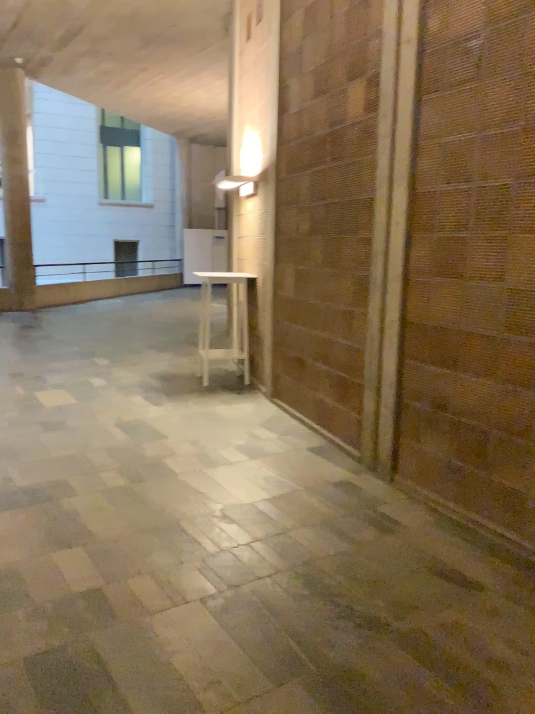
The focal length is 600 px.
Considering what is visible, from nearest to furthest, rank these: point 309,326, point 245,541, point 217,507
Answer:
point 245,541
point 217,507
point 309,326

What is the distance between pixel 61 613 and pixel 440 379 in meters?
2.28

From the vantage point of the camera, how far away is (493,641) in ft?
7.56

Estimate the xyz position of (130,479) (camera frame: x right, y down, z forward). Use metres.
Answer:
(-0.87, 0.79, 3.75)

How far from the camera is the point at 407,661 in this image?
85.5 inches

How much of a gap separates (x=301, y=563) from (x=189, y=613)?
0.63 metres

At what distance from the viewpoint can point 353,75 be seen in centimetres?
402

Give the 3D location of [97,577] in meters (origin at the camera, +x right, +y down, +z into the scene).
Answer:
(-0.76, 0.99, 2.66)

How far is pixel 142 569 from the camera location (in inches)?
108

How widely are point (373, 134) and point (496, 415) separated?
1.93 m

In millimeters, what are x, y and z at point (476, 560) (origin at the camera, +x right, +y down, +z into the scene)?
(1011, 1000, 2896)

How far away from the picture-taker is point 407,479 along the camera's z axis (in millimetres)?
3725

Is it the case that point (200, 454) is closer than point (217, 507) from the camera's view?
No

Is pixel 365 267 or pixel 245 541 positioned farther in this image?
pixel 365 267

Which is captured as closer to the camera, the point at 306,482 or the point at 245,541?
the point at 245,541

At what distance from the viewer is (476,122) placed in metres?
3.06

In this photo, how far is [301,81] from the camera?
4727 mm

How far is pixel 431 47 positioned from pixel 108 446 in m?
3.30

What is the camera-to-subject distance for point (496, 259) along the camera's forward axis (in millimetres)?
3002

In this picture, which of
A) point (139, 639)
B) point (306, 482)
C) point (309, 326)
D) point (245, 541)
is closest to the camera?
point (139, 639)

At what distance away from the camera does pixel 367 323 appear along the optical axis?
3.97 meters

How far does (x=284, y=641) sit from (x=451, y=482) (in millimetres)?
1536

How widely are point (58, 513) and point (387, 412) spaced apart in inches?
81.3
